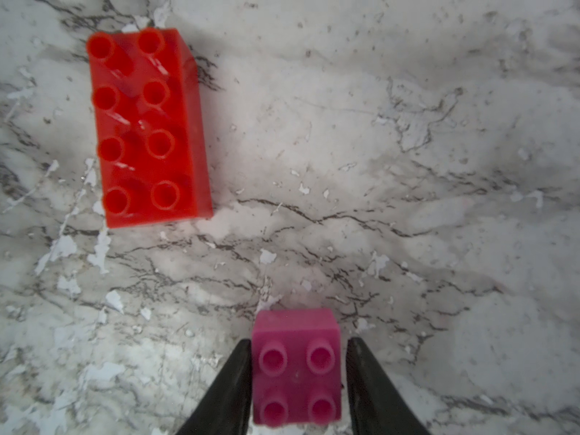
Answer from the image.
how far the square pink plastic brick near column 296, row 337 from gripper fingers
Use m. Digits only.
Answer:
0.016
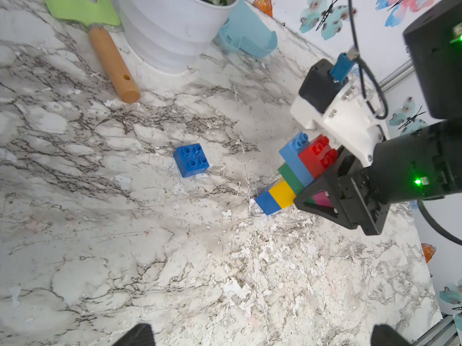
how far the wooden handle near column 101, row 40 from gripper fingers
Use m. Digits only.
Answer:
0.328
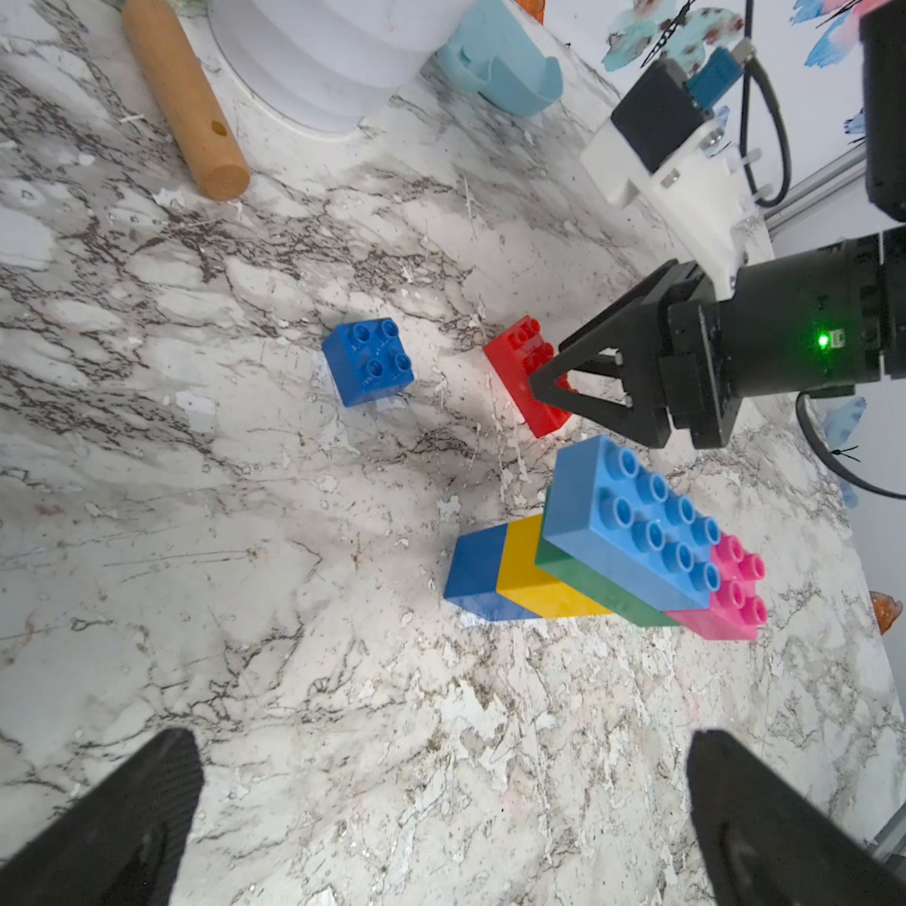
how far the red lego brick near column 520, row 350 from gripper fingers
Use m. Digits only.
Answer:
0.237
